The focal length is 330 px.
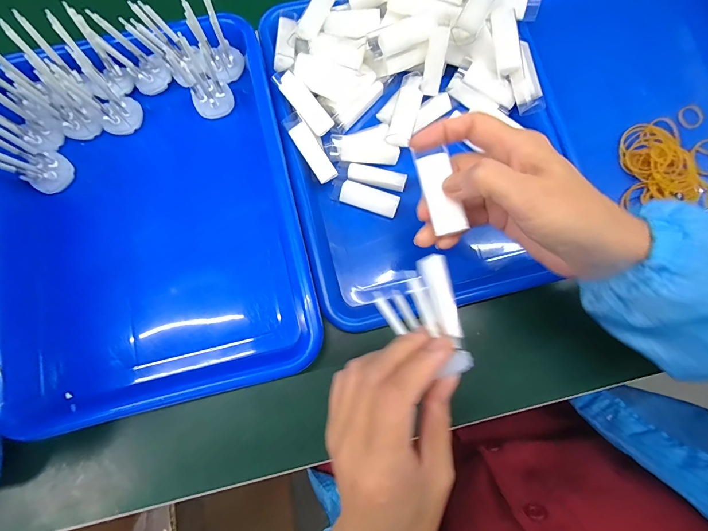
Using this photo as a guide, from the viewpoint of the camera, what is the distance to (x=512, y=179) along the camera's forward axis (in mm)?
188

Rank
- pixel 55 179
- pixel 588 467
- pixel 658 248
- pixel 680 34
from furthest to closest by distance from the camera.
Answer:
pixel 680 34 → pixel 55 179 → pixel 588 467 → pixel 658 248

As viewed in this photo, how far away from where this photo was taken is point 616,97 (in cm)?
50.0

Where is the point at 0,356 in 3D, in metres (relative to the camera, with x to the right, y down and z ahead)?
(-0.272, 0.070, 0.254)

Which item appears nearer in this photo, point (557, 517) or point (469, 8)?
point (557, 517)

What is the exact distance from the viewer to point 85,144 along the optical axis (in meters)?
0.31

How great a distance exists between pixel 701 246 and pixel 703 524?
14.5 cm

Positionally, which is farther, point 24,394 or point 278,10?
point 278,10

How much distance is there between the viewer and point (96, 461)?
28.5 cm

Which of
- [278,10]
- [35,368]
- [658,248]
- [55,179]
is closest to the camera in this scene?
[658,248]

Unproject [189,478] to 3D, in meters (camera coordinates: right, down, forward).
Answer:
(-0.140, 0.181, 0.280)

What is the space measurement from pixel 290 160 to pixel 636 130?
0.35 metres

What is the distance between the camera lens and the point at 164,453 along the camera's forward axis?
0.940 ft

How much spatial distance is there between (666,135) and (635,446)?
30.0cm

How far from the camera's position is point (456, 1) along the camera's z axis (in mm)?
315

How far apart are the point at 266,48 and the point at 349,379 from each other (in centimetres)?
31.9

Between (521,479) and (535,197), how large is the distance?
0.20 metres

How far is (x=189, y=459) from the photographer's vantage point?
11.21 inches

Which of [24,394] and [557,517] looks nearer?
[557,517]

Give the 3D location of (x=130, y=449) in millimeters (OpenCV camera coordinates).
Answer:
(-195, 161, 288)

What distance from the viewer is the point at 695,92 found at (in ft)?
1.29

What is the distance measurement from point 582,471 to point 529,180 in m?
0.20

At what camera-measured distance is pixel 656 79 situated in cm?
44.1
